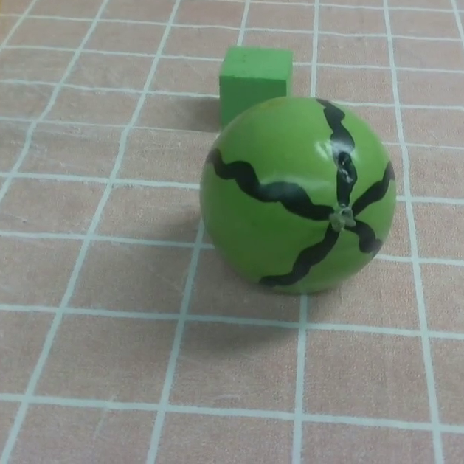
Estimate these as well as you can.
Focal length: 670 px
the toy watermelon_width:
0.07 meters.
